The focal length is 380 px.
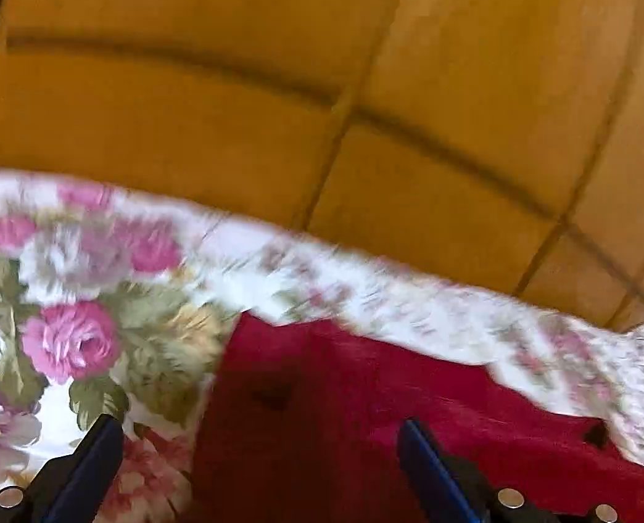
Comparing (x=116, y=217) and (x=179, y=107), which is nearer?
(x=116, y=217)

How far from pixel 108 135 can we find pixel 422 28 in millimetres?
343

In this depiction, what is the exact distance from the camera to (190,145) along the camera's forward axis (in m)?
0.359

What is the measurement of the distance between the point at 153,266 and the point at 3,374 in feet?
0.389

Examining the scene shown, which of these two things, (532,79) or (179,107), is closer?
(179,107)

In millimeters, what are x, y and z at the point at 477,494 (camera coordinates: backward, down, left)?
(-71, 51, -39)

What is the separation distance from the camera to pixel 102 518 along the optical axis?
97 millimetres

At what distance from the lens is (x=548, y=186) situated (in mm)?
473

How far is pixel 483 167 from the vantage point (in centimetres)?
44.0

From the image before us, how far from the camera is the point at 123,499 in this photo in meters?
0.107

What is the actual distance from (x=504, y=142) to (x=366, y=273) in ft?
0.890

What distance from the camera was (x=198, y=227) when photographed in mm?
313

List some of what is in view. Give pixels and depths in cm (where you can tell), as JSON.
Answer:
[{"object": "tall wooden panelled wall", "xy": [231, 62], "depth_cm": 32.7}, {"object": "dark red garment", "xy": [324, 463]}]

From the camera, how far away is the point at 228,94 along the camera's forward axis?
13.48 inches

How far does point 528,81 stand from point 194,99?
394 millimetres

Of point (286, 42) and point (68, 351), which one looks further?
point (286, 42)

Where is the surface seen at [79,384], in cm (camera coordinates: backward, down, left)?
(-13.8, 5.3, 10.7)

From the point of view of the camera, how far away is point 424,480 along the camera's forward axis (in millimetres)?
87
